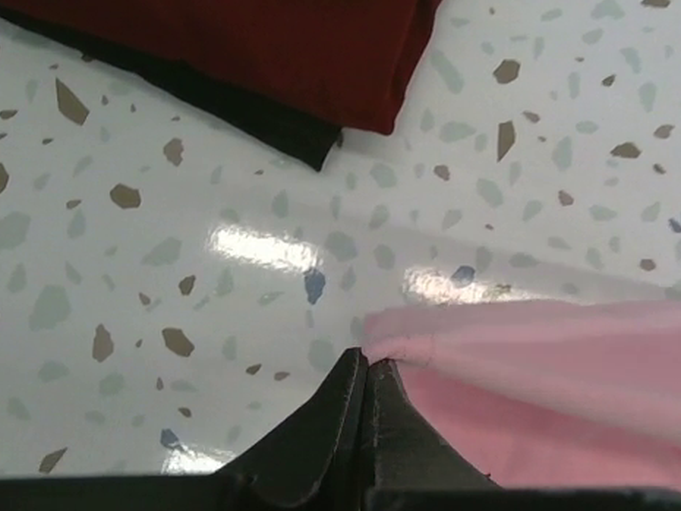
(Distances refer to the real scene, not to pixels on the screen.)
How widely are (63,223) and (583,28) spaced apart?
34.5cm

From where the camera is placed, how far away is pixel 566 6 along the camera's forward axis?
36.2 centimetres

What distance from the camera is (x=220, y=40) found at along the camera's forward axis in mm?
309

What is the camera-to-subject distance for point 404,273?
341 millimetres

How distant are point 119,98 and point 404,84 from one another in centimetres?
17.3

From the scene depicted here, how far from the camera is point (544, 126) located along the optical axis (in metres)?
0.351

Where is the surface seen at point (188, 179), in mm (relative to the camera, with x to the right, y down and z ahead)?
(-90, -45, 354)

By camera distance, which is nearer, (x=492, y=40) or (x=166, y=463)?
(x=166, y=463)

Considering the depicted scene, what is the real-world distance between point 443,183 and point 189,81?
15.9 cm

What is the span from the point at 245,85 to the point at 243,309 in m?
0.126

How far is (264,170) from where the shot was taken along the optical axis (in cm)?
35.3

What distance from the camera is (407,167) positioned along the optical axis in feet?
1.149

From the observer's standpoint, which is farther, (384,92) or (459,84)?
(459,84)

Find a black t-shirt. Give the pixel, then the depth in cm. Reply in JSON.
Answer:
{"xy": [274, 132], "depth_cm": 34.1}

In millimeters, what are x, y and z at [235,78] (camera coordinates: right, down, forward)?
(-56, -95, 316)

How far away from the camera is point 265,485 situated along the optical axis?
69 mm

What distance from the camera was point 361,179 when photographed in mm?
350
